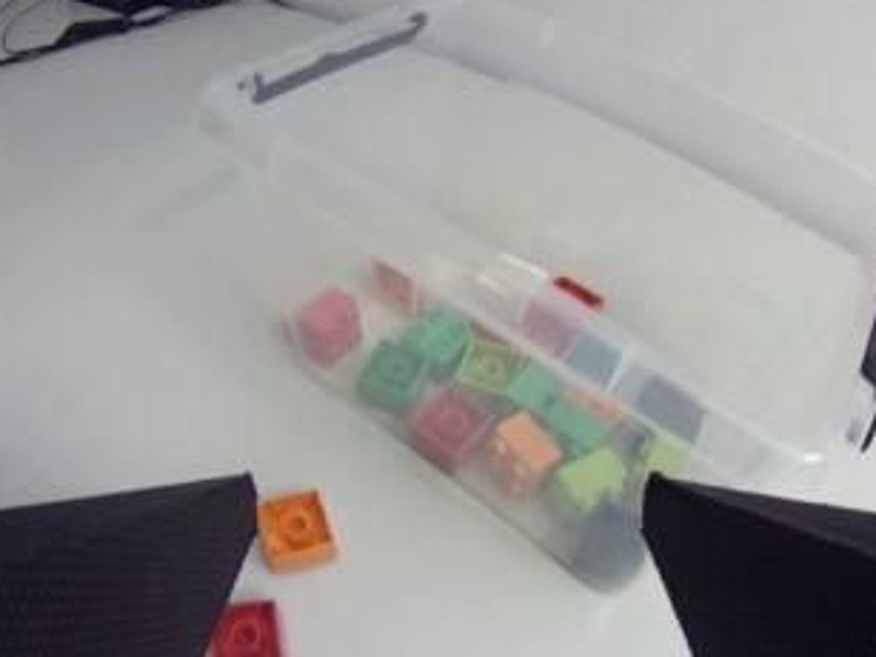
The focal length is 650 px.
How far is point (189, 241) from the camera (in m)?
0.45
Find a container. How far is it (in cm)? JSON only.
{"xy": [583, 272], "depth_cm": 38.9}
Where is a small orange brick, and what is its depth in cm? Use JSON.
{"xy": [292, 518], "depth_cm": 29.3}
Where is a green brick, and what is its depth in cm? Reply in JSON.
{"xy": [392, 372], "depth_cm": 29.8}
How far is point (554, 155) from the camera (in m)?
0.36
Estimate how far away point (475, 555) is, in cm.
30.7
